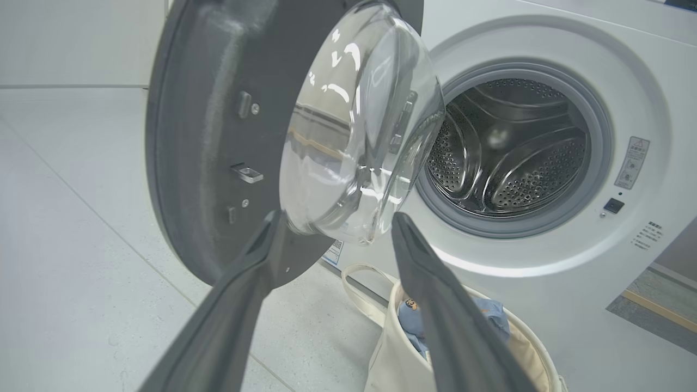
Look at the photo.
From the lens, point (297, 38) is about 17.5 centimeters away.
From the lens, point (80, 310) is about 53.6 centimeters away.
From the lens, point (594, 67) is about 39.1 centimeters away.
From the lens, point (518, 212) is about 52.0 centimeters away.
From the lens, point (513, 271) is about 54.2 centimeters away.
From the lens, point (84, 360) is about 45.8 centimeters away.
